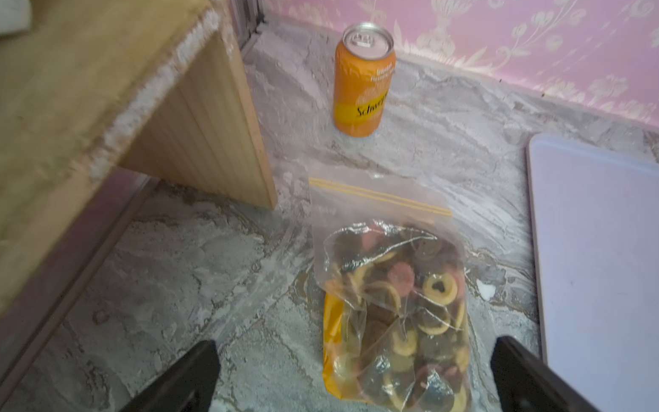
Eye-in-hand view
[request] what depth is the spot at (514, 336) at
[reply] 0.277 metres or so.
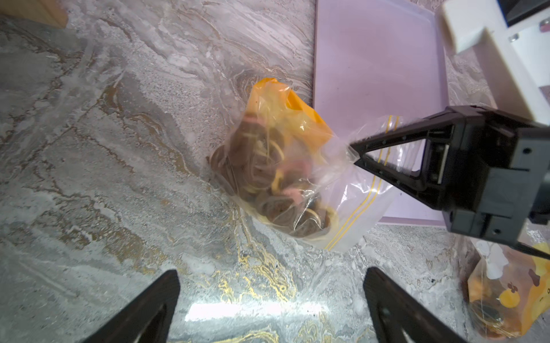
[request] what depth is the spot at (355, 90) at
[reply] 0.306 metres or so.
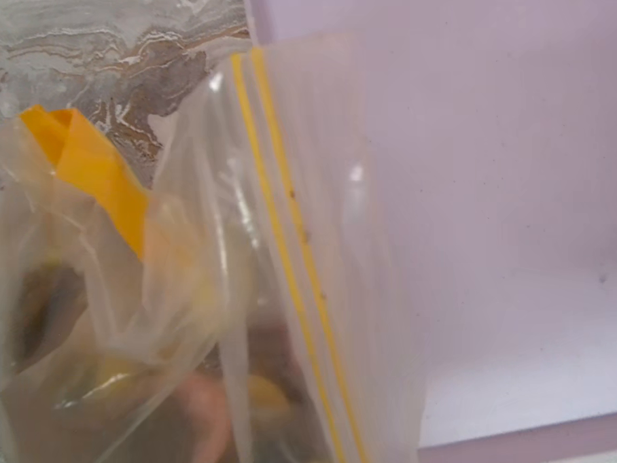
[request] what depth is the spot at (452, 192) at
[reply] 0.170 metres or so.
